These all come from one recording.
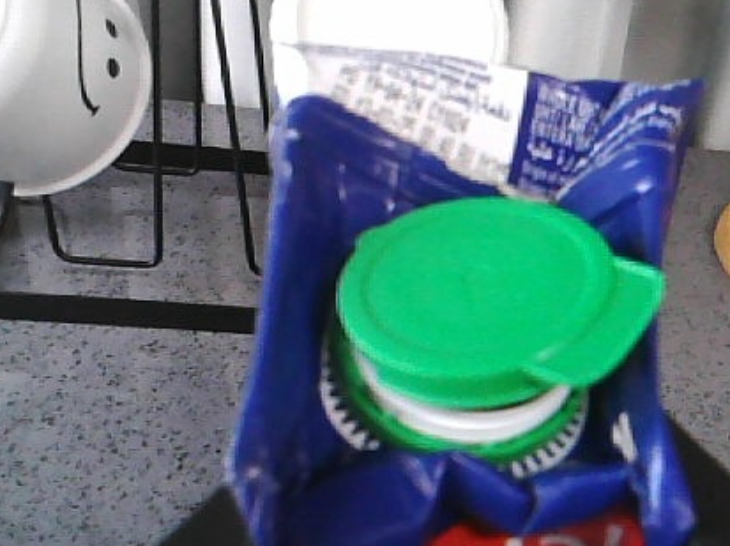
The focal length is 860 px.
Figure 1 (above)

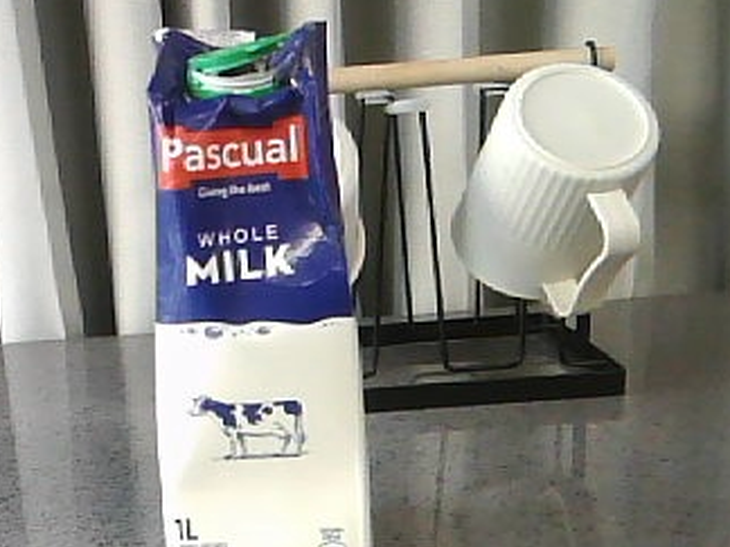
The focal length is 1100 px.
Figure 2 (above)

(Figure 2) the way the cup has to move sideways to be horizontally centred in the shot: left.
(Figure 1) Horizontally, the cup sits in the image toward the left.
